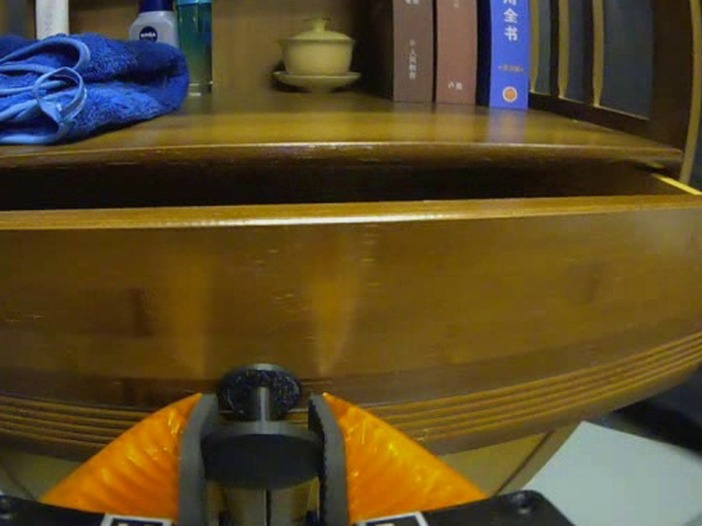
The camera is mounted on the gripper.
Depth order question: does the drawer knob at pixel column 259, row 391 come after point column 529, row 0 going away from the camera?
No
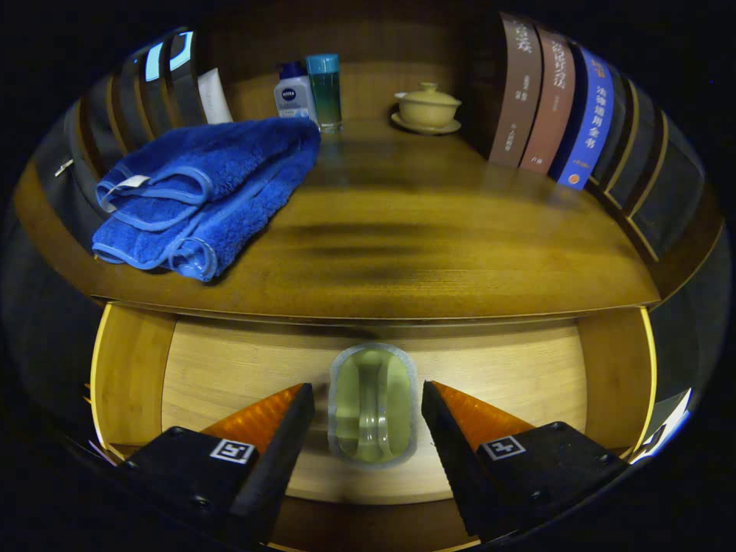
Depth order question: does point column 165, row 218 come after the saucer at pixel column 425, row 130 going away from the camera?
No
